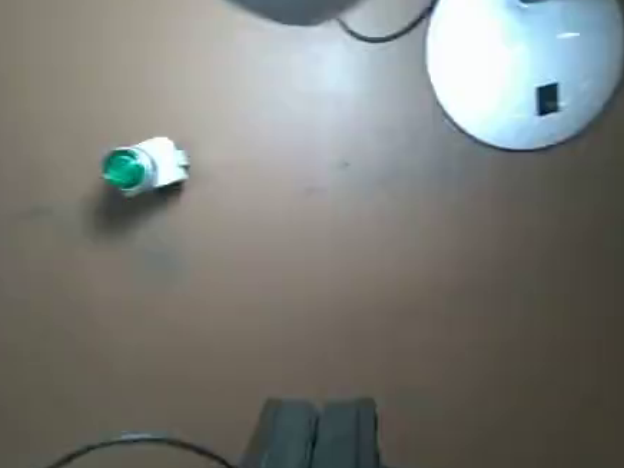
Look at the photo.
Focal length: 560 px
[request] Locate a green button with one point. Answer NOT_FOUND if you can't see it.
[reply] (129, 168)
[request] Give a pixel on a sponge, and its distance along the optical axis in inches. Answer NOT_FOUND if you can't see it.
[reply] NOT_FOUND
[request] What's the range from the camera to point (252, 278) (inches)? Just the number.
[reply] 16.8
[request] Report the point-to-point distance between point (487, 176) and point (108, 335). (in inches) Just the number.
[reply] 12.4
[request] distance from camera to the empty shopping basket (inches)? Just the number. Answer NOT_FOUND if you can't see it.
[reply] NOT_FOUND
